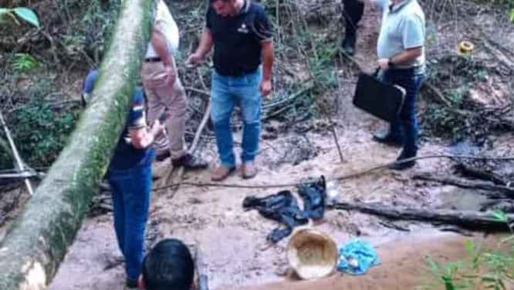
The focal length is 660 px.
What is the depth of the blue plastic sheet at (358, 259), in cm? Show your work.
Edges: (337, 261), (380, 261)
Real size ≈ 31.6 cm
Size in pixels = 380 - 337 = 43 px
Depth = focal length × real size / size in pixels = 660 × 31.6 / 43 = 485.0 cm
